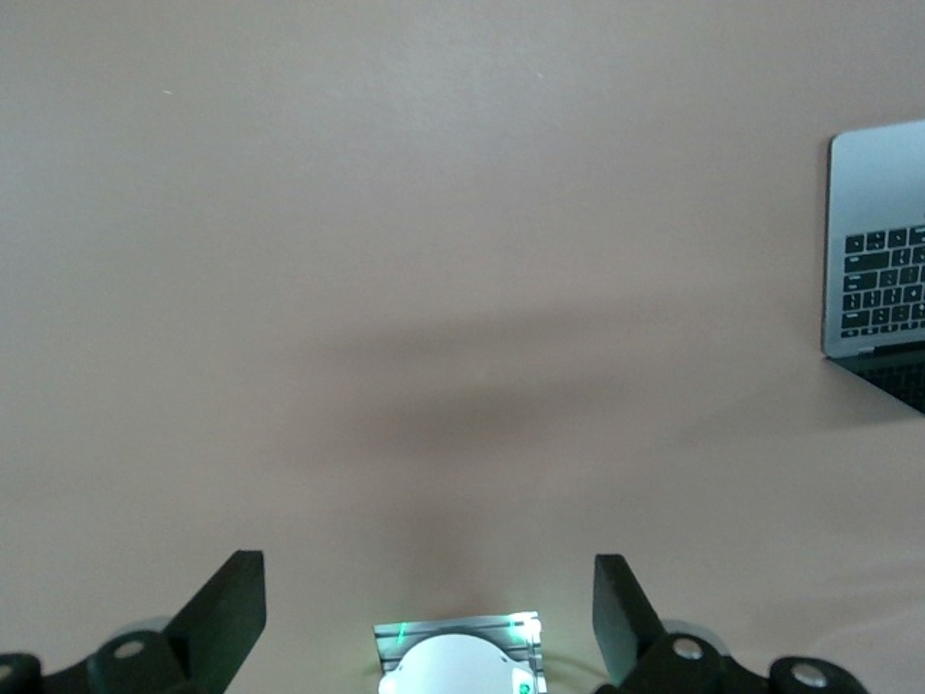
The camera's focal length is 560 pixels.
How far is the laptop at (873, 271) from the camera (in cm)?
49.7
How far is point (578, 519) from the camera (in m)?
0.611
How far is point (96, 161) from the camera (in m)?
0.511
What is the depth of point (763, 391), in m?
0.565
